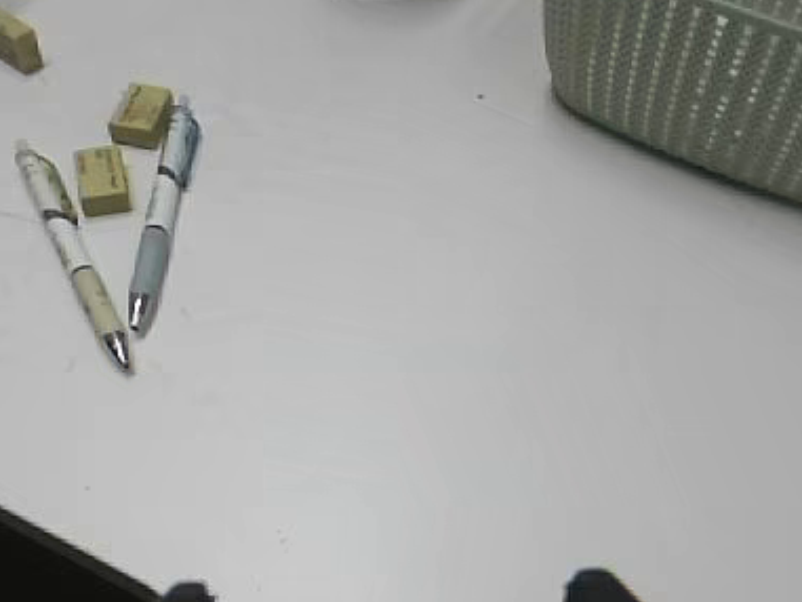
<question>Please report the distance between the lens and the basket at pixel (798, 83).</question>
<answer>43.0 cm</answer>
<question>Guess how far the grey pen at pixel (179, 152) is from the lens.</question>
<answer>47.8 cm</answer>
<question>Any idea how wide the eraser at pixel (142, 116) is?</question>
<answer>2.4 cm</answer>
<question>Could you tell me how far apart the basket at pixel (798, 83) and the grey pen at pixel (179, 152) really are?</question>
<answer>27.1 cm</answer>
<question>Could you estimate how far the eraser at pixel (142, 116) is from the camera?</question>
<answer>48.7 cm</answer>
